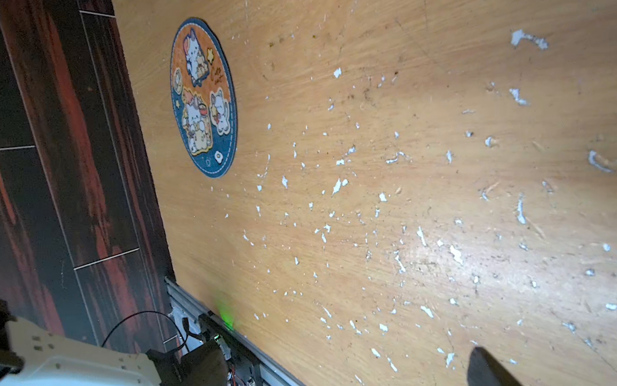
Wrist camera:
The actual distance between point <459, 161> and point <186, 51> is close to 14.1 in.
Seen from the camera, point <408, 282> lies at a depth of 8.1 in.
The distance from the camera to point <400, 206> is 7.8 in.
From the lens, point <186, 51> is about 15.3 in away.
